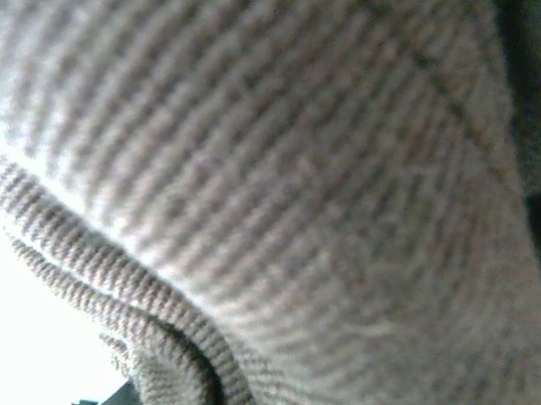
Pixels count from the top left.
The z-distance from the camera to the surface at (296, 360) is two inches.
Looking through the camera, the surface at (341, 351) is about two inches away.
Looking through the camera, the surface at (291, 402) is about two inches away.
In this image, the depth of the surface at (335, 376) is roughly two inches.
